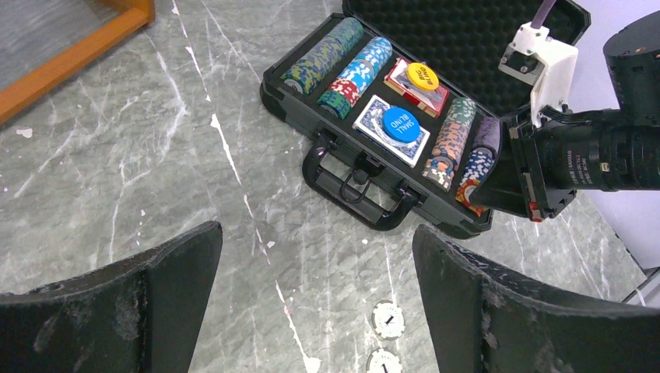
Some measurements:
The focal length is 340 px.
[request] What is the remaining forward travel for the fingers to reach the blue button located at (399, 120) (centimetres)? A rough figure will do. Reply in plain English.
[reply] Looking down the gripper's axis, the fingertips are behind the blue button located at (399, 120) by 24 cm.
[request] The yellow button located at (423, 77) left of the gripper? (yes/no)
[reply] no
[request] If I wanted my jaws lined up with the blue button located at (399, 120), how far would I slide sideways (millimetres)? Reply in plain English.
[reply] Centering the tool tip on the blue button located at (399, 120) calls for a sideways translation of 89 mm right.
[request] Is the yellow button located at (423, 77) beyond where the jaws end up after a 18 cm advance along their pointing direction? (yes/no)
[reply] yes
